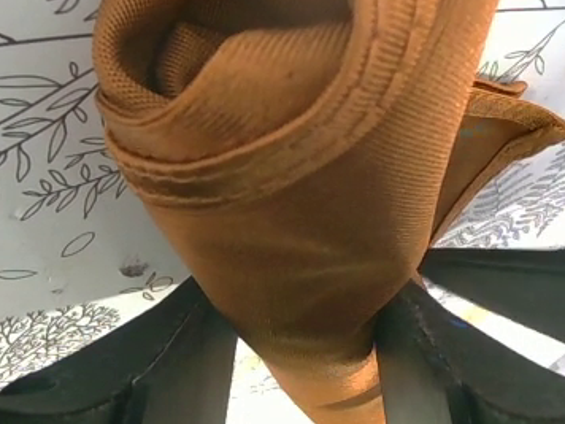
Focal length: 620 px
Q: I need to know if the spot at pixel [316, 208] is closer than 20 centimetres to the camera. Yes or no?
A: yes
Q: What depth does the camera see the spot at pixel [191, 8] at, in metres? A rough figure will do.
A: 0.09 metres
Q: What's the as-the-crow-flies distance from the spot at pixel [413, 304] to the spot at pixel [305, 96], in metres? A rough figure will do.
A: 0.05 metres
